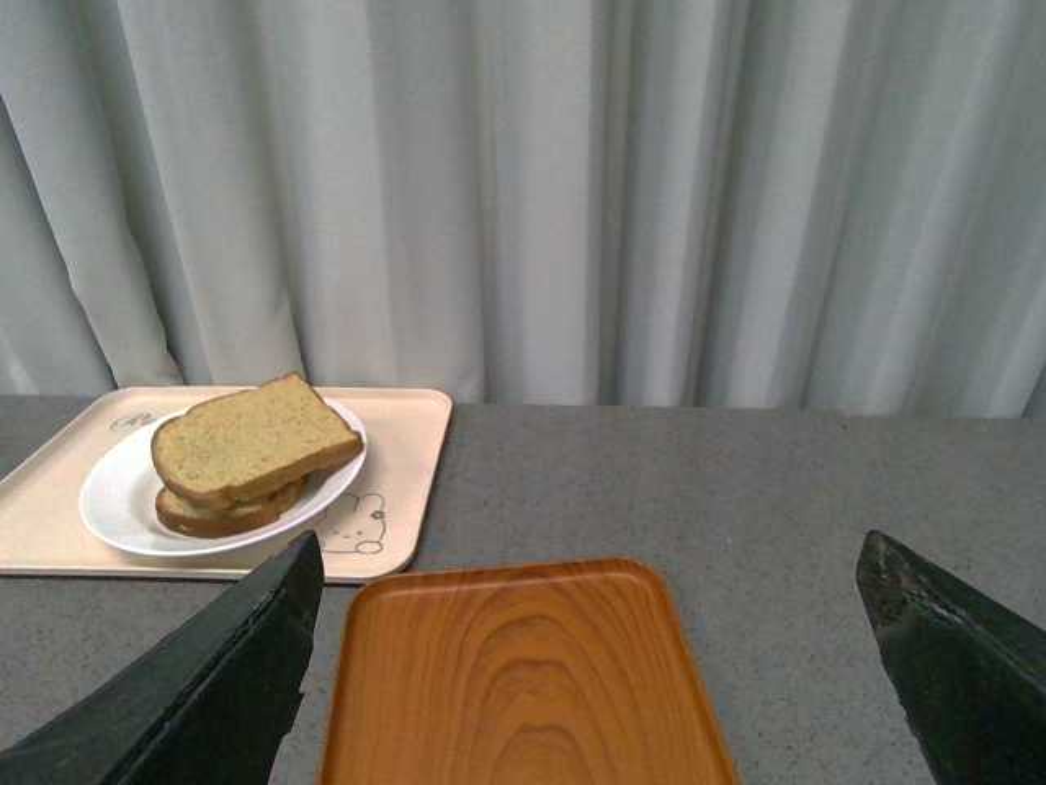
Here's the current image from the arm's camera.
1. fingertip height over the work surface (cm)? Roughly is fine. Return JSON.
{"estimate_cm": 28}
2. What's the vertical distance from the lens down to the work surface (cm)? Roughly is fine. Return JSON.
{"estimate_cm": 35}
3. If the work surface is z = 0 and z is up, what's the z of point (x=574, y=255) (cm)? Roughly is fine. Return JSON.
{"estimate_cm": 16}
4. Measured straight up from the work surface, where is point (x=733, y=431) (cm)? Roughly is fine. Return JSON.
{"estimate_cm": 0}
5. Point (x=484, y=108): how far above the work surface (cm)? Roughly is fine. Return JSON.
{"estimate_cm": 29}
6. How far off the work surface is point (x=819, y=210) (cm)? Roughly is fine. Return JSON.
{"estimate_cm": 20}
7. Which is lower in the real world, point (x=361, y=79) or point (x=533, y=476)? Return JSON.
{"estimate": "point (x=533, y=476)"}
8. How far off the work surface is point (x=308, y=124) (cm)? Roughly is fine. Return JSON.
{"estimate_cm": 28}
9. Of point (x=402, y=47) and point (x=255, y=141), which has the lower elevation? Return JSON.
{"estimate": "point (x=255, y=141)"}
